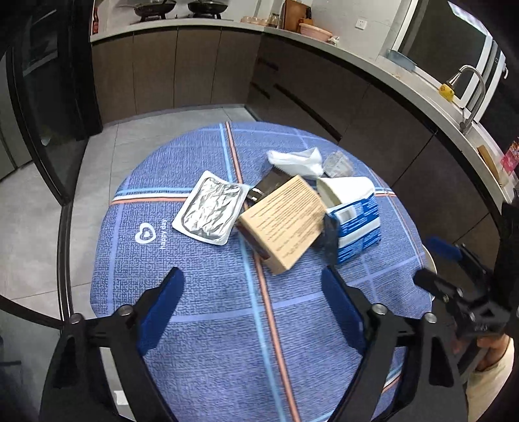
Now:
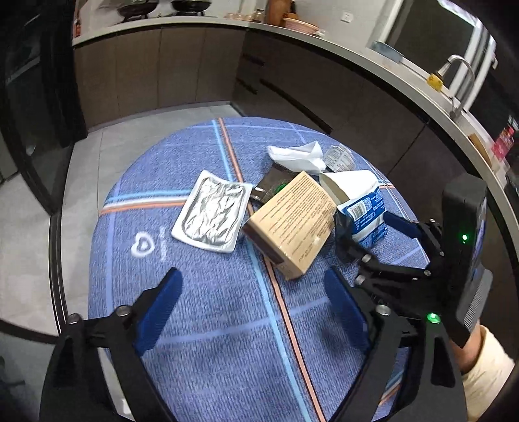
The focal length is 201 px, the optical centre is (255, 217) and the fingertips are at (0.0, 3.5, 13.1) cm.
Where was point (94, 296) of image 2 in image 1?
[97, 276]
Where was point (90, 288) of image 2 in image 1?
[94, 270]
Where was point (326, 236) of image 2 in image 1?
[314, 237]
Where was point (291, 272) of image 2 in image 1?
[276, 268]
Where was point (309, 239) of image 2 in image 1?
[296, 238]
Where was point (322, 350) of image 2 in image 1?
[302, 345]
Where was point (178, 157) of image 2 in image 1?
[184, 158]
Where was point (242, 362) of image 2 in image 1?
[223, 347]
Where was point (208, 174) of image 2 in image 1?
[210, 174]
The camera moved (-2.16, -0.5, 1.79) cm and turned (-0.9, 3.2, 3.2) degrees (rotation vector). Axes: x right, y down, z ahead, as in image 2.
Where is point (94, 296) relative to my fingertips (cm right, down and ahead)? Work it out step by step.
In image 1: (97, 276)
Lens distortion: too large to triangulate
Estimated depth ~ 13.6 cm
Right of the camera ~ -15.6 cm
Down from the camera ~ 7.6 cm
From the fingertips = (right, down, depth) - fingertips = (-15.6, 7.6, 13.6) - (0.0, 3.5, 13.1) = (-15.6, 4.1, 0.5) cm
Is that point where the fingertips would close? no
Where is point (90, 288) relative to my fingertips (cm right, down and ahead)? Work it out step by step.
In image 1: (94, 270)
Lens distortion: too large to triangulate
Estimated depth ~ 13.8 cm
Right of the camera ~ -16.4 cm
Down from the camera ~ 7.0 cm
From the fingertips = (right, down, depth) - fingertips = (-16.4, 7.0, 13.8) - (0.0, 3.5, 13.1) = (-16.4, 3.5, 0.7) cm
Is that point where the fingertips would close? no
